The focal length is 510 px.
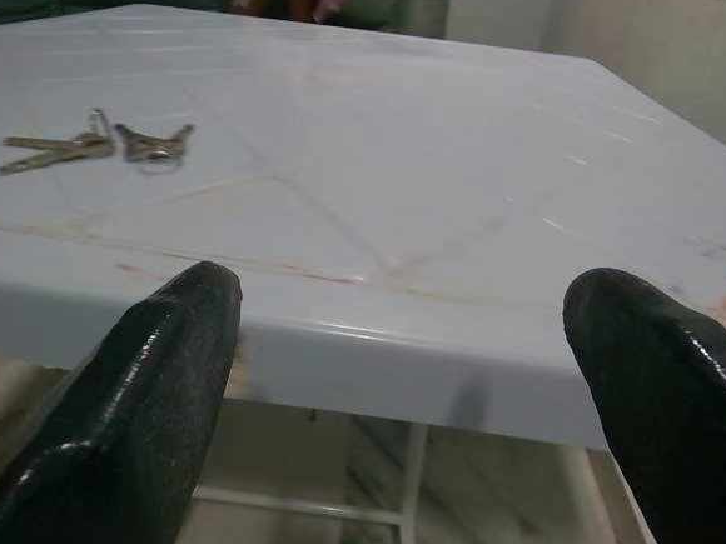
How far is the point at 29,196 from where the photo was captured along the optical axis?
23.6 cm

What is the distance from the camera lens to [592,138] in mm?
430

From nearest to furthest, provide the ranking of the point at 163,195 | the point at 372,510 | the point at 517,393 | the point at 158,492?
the point at 158,492 → the point at 517,393 → the point at 163,195 → the point at 372,510

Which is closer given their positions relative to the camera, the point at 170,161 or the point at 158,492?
the point at 158,492

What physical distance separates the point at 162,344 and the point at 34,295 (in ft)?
0.48

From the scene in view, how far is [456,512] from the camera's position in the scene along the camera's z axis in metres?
0.94

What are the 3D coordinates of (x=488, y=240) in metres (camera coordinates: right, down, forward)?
(0.061, -0.015, 0.248)

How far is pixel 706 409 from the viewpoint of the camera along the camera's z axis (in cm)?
6.4

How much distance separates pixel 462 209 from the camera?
0.901 feet

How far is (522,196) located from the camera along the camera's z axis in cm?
30.0

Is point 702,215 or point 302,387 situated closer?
point 302,387

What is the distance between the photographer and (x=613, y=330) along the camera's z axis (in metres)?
0.09

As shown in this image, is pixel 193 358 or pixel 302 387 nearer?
pixel 193 358

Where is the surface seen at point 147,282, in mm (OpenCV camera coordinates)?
(-81, 4, 189)

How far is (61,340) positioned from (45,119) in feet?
0.66

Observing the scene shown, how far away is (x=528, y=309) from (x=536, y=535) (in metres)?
0.89

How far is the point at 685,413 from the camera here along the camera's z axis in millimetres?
67

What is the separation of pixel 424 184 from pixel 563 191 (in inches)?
3.57

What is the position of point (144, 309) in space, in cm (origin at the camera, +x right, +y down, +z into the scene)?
(-3.2, 0.5, 7.3)

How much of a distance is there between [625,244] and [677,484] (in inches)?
8.60

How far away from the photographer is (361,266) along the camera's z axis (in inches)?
8.50

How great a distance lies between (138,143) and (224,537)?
2.545 ft

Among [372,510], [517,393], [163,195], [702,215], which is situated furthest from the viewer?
[372,510]
